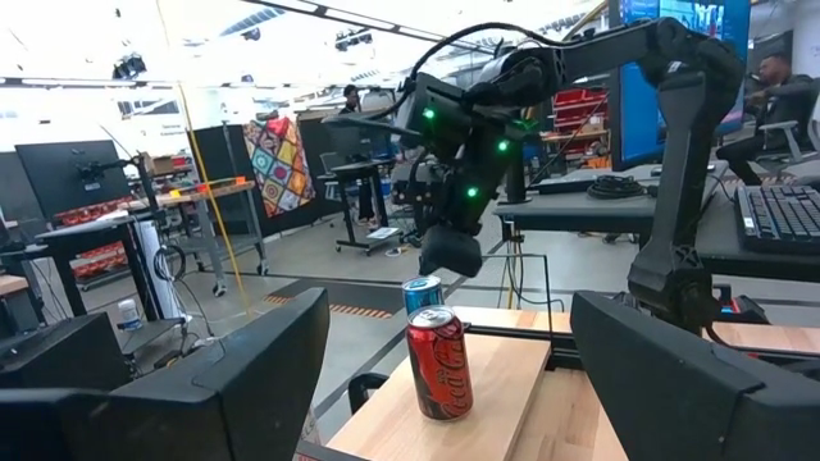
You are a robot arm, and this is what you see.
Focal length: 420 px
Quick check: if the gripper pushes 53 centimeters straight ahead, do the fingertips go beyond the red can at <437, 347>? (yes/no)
yes
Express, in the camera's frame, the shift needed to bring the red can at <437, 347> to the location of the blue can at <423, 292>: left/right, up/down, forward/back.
1.3 centimeters to the left / 4.8 centimeters up / 8.4 centimeters forward
